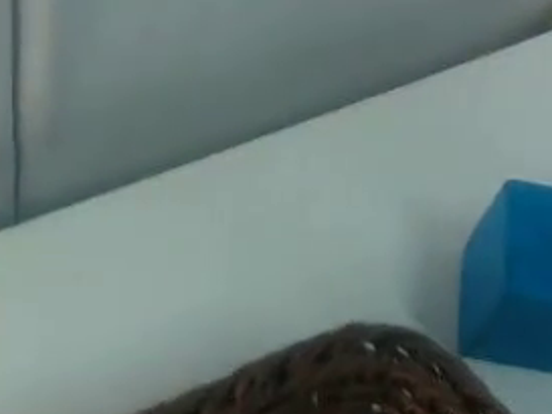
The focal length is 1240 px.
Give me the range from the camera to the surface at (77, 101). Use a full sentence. The camera depth at the surface at (77, 101) is 477 millimetres.
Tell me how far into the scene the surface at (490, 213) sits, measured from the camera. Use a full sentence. The camera sees the surface at (490, 213) at a depth of 458 millimetres.
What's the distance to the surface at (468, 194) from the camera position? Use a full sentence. The picture puts the surface at (468, 194) at a depth of 506 millimetres.
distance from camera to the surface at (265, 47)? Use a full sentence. The distance between the lens and the surface at (265, 47) is 515 millimetres.
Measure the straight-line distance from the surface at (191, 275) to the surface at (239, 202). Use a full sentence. The distance separating the surface at (191, 275) and the surface at (239, 202) is roughly 39 millimetres.
